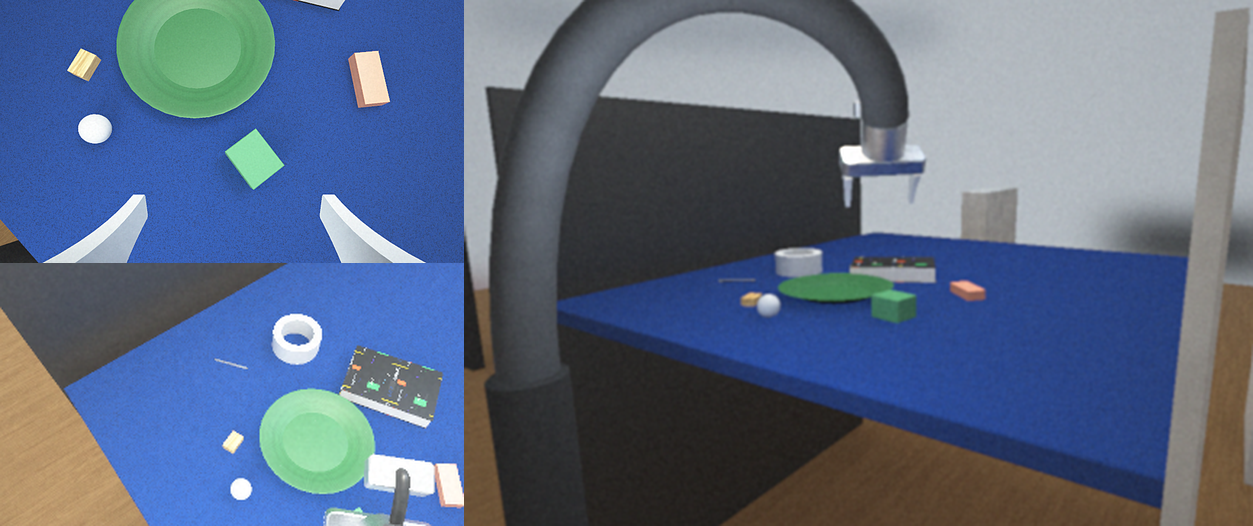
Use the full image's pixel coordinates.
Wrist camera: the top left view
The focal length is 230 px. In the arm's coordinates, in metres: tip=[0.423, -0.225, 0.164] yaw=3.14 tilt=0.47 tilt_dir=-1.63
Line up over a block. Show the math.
Block: at (254, 159)
Spot straight below the gripper: (229, 184)
Error right in the image ≈ 0.031 m
Error up in the image ≈ 0.033 m
Image right, in the arm's axes = (cos(yaw), sin(yaw)) = (cos(3.14), sin(3.14)) = (-1.000, 0.002)
Image up, in the arm's axes = (-sin(yaw), cos(yaw)) = (-0.002, -1.000)
Move = error right × image right + error up × image up = 0.031 × (-1.000, 0.002) + 0.033 × (-0.002, -1.000) = (-0.031, -0.033) m
Goal = tip + move = (0.423, -0.225) + (-0.031, -0.033) = (0.392, -0.258) m
Length of the move = √((-0.031)² + (-0.033)²) = 0.045 m
Lined up to begin with (within 0.02 m)? 0.045 ≥ 0.02, so no
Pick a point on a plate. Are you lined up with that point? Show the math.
Plate: at (195, 54)
Spot straight below the gripper: (229, 184)
Error right in the image ≈ -0.051 m
Error up in the image ≈ 0.196 m
Image right, in the arm's axes = (cos(yaw), sin(yaw)) = (cos(3.14), sin(3.14)) = (-1.000, 0.002)
Image up, in the arm's axes = (-sin(yaw), cos(yaw)) = (-0.002, -1.000)
Move = error right × image right + error up × image up = -0.051 × (-1.000, 0.002) + 0.196 × (-0.002, -1.000) = (0.051, -0.196) m
Goal = tip + move = (0.423, -0.225) + (0.051, -0.196) = (0.474, -0.421) m
Length of the move = √(0.051² + (-0.196)²) = 0.203 m
Lined up (within 0.02 m)? 0.203 ≥ 0.02, so no
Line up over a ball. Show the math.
Ball: at (94, 129)
Spot straight below the gripper: (229, 184)
Error right in the image ≈ -0.174 m
Error up in the image ≈ 0.074 m
Image right, in the arm's axes = (cos(yaw), sin(yaw)) = (cos(3.14), sin(3.14)) = (-1.000, 0.002)
Image up, in the arm's axes = (-sin(yaw), cos(yaw)) = (-0.002, -1.000)
Move = error right × image right + error up × image up = -0.174 × (-1.000, 0.002) + 0.074 × (-0.002, -1.000) = (0.174, -0.074) m
Goal = tip + move = (0.423, -0.225) + (0.174, -0.074) = (0.597, -0.299) m
Length of the move = √(0.174² + (-0.074)²) = 0.189 m
Lined up to begin with (within 0.02 m)? 0.189 ≥ 0.02, so no
